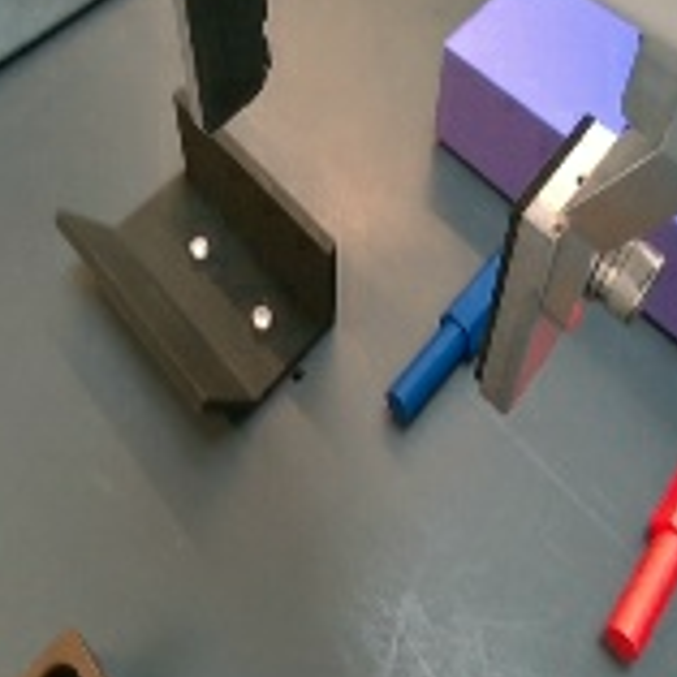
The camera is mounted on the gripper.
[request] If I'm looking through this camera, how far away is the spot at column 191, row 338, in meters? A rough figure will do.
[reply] 0.34
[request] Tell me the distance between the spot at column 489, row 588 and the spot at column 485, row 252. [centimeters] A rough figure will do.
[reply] 15
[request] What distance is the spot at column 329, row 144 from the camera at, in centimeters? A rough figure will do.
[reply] 42
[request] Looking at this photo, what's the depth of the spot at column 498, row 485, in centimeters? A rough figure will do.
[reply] 32
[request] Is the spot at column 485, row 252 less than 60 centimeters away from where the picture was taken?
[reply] Yes.
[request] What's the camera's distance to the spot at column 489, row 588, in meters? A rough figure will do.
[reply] 0.30
